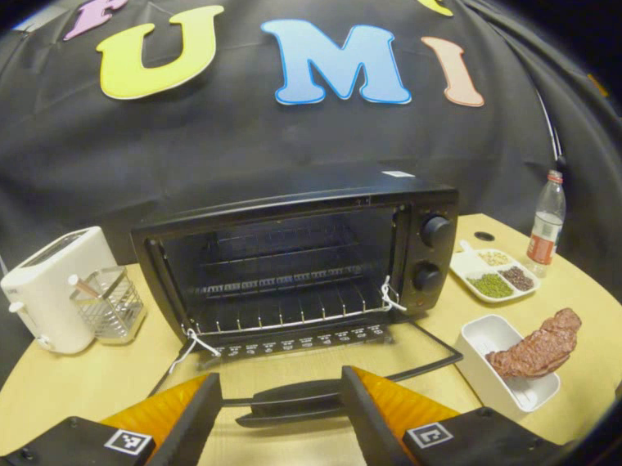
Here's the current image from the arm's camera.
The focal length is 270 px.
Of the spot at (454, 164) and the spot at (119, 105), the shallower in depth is the spot at (119, 105).
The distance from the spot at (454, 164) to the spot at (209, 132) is sixty-two centimetres.
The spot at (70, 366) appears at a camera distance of twenty-two centimetres.
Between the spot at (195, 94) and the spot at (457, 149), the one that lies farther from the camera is the spot at (457, 149).
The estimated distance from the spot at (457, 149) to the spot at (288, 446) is seventy-nine centimetres.
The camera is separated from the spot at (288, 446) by sixteen centimetres.
